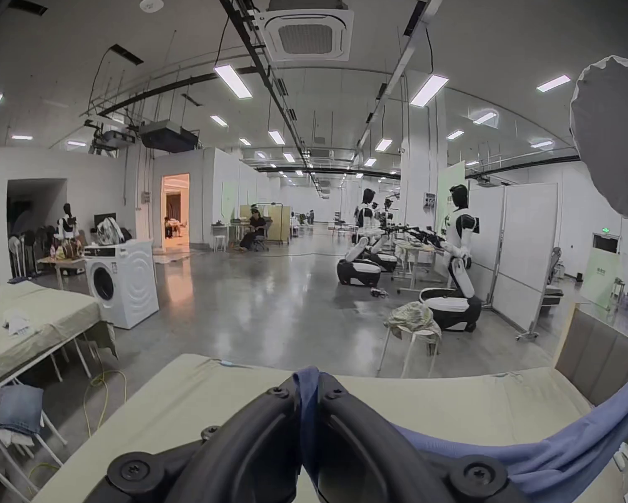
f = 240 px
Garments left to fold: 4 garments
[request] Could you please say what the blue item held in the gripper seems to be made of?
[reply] Soft woven fabric
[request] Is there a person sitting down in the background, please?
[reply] Yes, someone is sitting in the background.
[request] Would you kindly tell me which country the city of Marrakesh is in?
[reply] Morocco
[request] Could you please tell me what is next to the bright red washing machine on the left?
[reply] The washing machine is white, not red.
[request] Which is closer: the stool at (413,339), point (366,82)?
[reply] The stool at (413,339)
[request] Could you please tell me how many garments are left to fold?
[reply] There are 4 garments left to fold.
